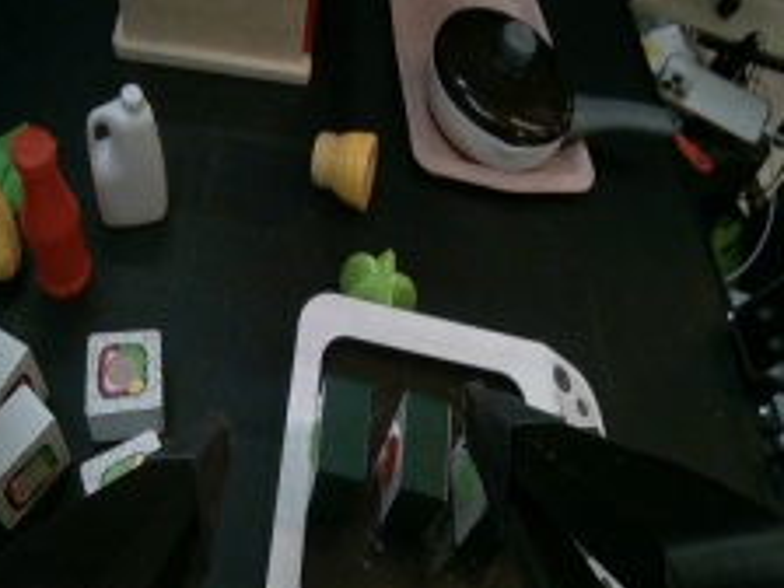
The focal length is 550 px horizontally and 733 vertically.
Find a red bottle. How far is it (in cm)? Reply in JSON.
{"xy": [36, 201], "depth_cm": 26.3}
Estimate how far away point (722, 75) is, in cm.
91.8
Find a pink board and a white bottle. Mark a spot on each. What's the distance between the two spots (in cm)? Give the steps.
Pink board: at (418, 1), depth: about 49.6 cm
White bottle: at (127, 152), depth: about 30.0 cm
Gap across the image: about 24.3 cm
Depth gap = 49.6 - 30.0 = 19.6 cm
Straight-line distance = sqrt(gap across the image^2 + depth gap^2) = sqrt(24.3^2 + 19.6^2) = 31.2 cm
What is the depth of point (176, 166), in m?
0.36
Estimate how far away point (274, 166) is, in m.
0.38
